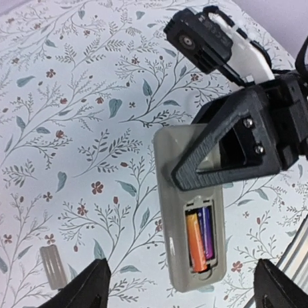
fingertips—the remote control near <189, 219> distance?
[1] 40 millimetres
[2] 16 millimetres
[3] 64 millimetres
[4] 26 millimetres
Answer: 3
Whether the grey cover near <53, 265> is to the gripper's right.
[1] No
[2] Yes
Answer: 1
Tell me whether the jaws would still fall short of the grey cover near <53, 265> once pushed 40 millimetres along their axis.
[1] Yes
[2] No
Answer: 1
